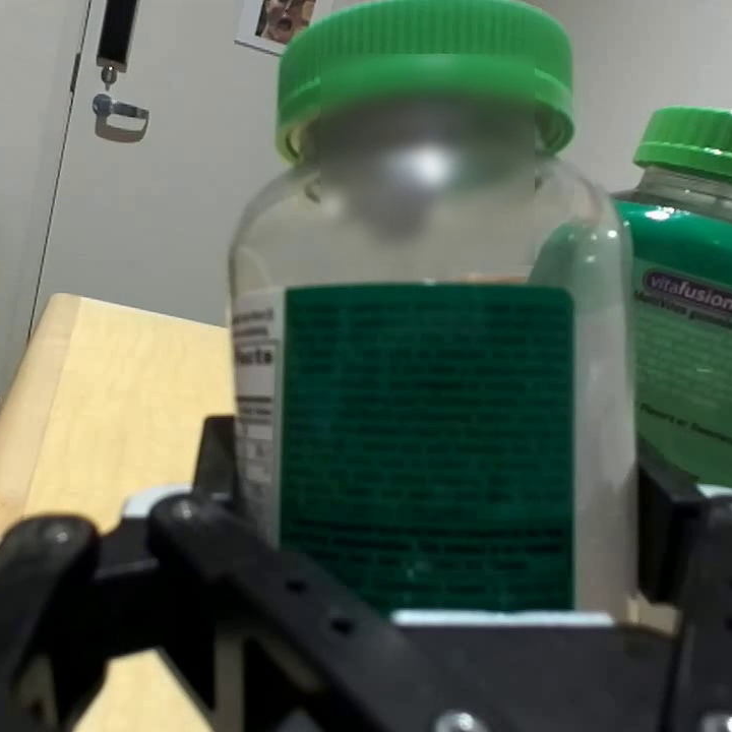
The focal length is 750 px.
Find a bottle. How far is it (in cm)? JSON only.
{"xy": [430, 257], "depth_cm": 11.3}
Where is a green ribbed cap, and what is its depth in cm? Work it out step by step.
Pixel: (393, 47)
Endpoints: (278, 83), (571, 71)
Size in pixels = sqrt((571 - 278)**2 + (83 - 71)**2) = 293 px
True size ~ 5.1 cm
Distance = focal length * true size / size in pixels = 750 * 5.1 / 293 = 13.1 cm
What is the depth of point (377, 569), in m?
0.112
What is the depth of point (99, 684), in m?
0.117
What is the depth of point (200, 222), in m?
2.143
